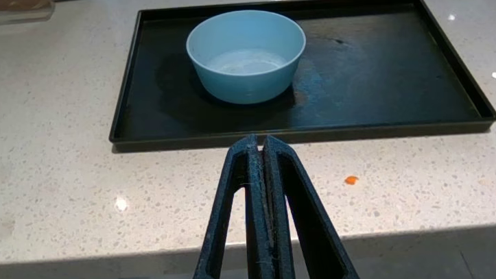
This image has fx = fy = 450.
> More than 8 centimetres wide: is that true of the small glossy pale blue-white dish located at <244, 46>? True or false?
True
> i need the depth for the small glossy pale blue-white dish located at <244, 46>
19.7 inches
